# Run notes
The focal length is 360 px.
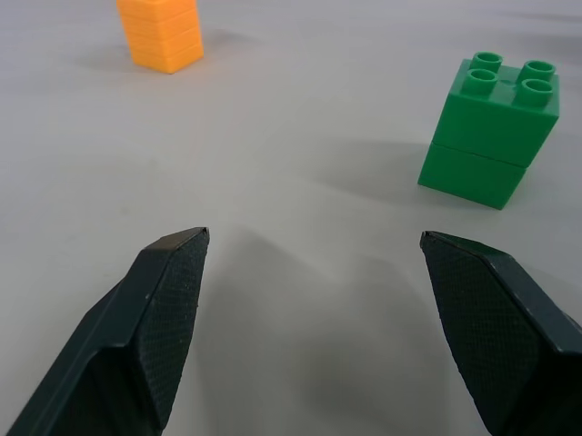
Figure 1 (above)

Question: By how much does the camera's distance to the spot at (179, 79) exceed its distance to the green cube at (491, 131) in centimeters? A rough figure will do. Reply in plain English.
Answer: The spot at (179, 79) is more remote from the camera than the green cube at (491, 131) by 10 cm.

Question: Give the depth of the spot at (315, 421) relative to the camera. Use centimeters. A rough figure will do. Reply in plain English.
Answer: Measured from the camera, the spot at (315, 421) is 8 cm away.

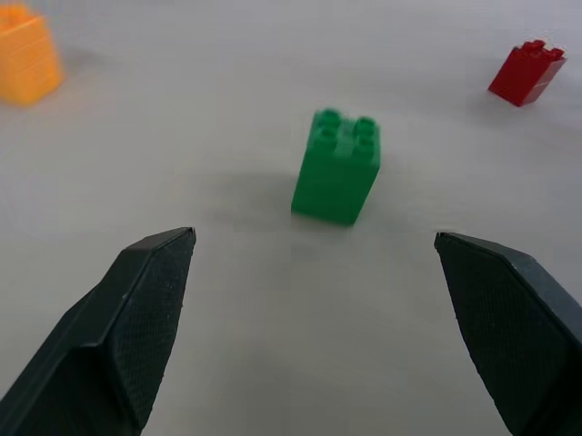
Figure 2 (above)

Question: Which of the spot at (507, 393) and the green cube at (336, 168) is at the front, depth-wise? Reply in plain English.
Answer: Measured from the camera, the closer of the spot at (507, 393) and the green cube at (336, 168) is the spot at (507, 393).

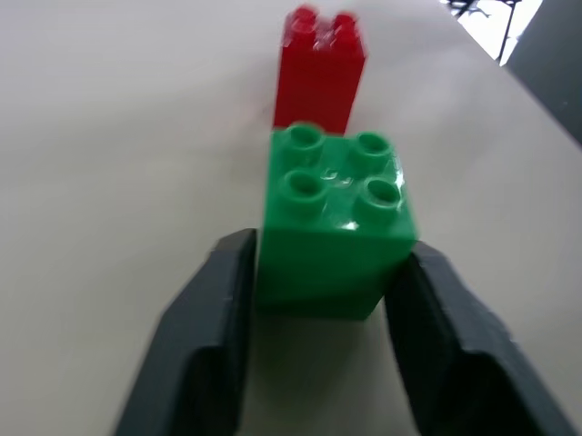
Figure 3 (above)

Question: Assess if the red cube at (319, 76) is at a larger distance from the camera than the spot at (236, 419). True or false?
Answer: true

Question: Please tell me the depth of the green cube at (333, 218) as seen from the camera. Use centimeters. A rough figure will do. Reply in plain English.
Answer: The distance between the camera and the green cube at (333, 218) comes out to 8 cm.

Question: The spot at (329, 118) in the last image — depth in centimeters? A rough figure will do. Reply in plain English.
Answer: The estimated depth of the spot at (329, 118) in the last image from the camera is 15 cm.

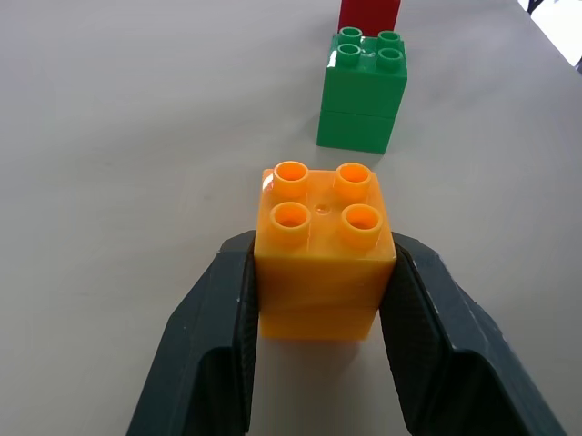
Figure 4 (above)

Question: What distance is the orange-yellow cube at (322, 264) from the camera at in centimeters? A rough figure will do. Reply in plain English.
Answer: From the lens, the orange-yellow cube at (322, 264) is about 8 cm away.

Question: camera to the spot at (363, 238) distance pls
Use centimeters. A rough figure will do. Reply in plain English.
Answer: From the look of it, the spot at (363, 238) is 8 cm from the camera.

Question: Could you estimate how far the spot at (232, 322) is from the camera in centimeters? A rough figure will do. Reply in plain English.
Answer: From the viewpoint of this photo, the spot at (232, 322) is 6 cm away.

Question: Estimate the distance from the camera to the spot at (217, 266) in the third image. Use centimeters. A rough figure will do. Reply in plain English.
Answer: From where the picture was taken, the spot at (217, 266) in the third image is about 8 cm away.

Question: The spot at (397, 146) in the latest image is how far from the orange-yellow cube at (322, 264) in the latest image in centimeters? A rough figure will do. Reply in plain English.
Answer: The orange-yellow cube at (322, 264) in the latest image and the spot at (397, 146) in the latest image are 10 cm apart.

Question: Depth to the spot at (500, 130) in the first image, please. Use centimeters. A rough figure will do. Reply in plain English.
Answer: From the lens, the spot at (500, 130) in the first image is about 11 cm away.

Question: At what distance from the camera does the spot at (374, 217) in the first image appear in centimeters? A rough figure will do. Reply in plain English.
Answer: The spot at (374, 217) in the first image sits 13 cm from the camera.

